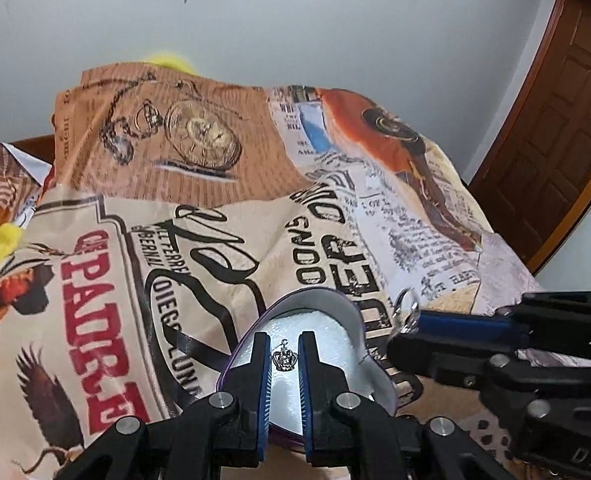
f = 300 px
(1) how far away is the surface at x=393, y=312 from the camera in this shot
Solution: Maybe 23.5 centimetres.
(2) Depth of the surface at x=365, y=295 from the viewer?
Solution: Close to 23.9 centimetres.
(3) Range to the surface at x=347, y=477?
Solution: Estimated at 13.7 centimetres.
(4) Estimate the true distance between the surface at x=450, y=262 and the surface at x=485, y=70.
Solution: Around 191.7 centimetres, point to point.
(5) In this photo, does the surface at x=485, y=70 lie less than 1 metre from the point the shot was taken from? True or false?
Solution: False
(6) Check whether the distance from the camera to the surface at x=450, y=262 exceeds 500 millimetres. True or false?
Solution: False
